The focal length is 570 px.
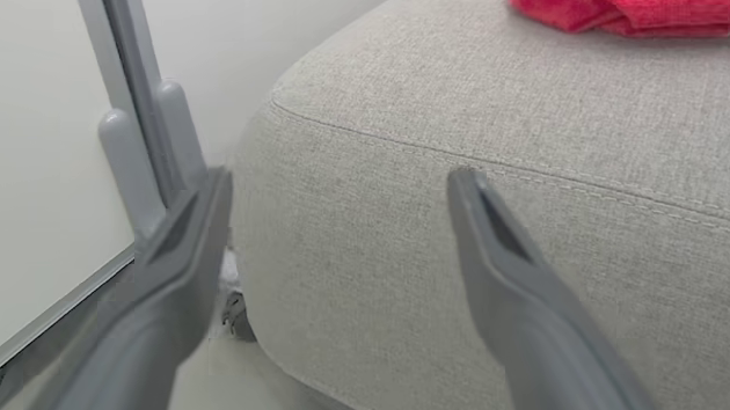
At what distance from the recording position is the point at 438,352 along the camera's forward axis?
1.125 feet

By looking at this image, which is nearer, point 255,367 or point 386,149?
point 386,149

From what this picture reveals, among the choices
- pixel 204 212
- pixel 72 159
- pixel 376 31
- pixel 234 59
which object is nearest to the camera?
pixel 204 212

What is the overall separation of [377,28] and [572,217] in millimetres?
224

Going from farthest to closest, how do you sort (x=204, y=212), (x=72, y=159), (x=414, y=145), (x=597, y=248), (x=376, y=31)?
(x=72, y=159)
(x=376, y=31)
(x=414, y=145)
(x=597, y=248)
(x=204, y=212)

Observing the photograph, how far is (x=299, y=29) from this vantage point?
2.728 feet

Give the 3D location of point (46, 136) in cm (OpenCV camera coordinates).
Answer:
(-30.9, -6.7, 53.9)

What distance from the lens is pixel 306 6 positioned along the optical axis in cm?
83.0

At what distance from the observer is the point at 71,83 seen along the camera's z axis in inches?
21.43

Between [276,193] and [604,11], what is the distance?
0.767ft

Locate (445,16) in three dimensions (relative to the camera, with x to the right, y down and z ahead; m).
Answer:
(0.060, -0.139, 0.406)

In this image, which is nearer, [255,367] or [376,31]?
[376,31]

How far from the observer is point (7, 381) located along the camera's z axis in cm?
62.3

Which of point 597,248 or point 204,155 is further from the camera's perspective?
point 204,155

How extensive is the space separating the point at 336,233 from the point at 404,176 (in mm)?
60

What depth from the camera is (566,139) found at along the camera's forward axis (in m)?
0.284

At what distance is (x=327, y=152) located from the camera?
0.345 m

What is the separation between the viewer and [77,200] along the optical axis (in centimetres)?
59.1

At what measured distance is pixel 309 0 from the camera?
83.1 centimetres

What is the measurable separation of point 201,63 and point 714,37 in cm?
55.4

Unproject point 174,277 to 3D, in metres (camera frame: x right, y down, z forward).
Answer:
(-0.026, 0.010, 0.079)

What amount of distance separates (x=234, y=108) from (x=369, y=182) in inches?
19.07

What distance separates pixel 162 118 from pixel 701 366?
0.580m
